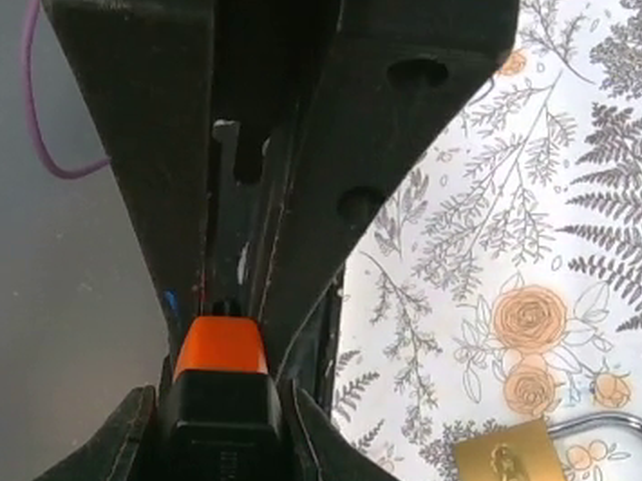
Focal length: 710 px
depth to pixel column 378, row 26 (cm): 9
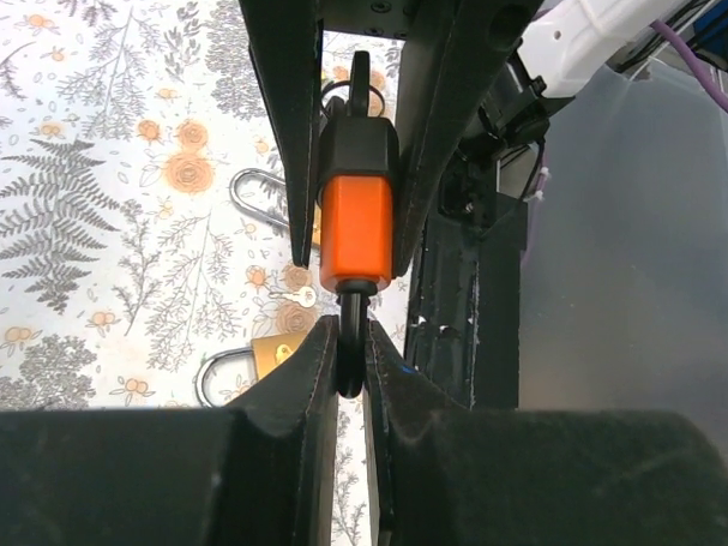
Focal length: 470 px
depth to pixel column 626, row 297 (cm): 58
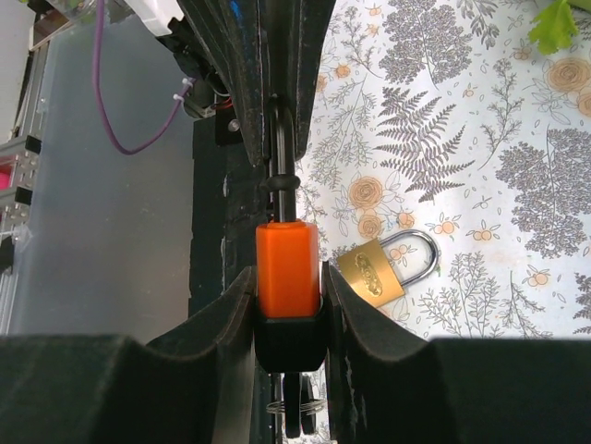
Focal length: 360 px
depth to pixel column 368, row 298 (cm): 37
